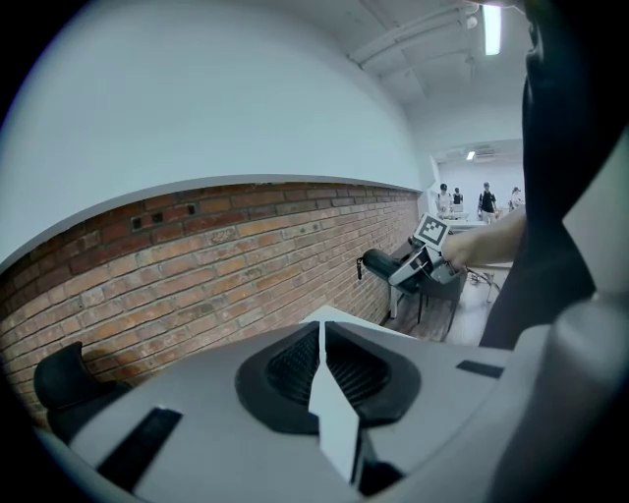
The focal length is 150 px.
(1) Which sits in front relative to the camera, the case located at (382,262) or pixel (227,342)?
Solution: case located at (382,262)
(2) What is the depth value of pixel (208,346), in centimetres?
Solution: 45.0
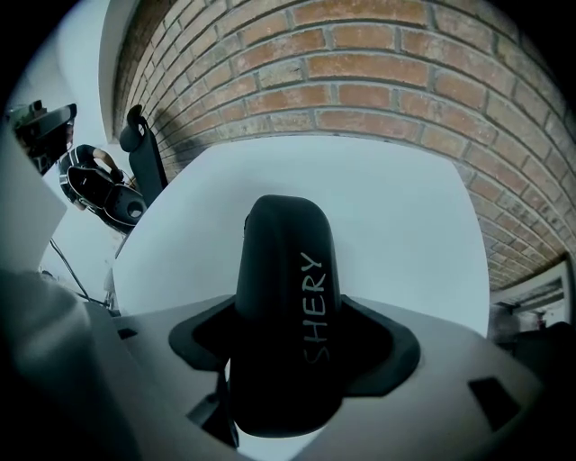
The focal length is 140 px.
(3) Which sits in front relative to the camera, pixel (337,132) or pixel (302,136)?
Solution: pixel (337,132)
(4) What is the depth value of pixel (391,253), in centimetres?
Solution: 13.2
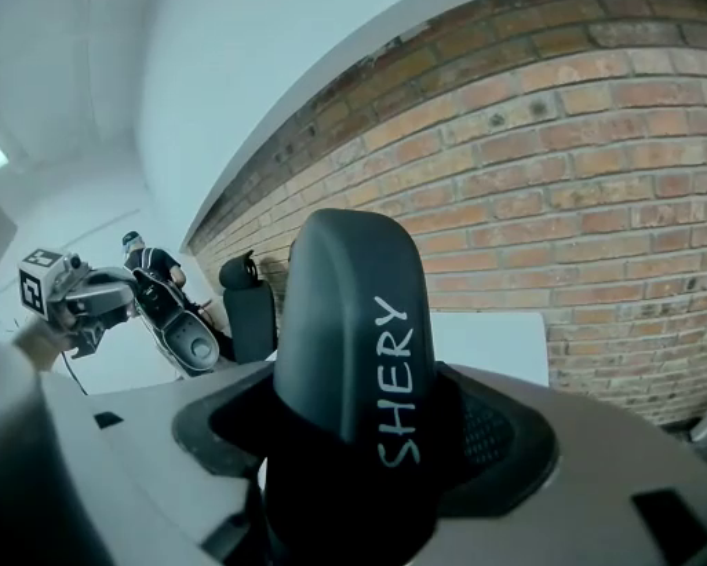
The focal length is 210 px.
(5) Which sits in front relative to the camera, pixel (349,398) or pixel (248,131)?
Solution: pixel (349,398)
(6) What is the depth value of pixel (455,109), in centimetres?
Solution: 31.4
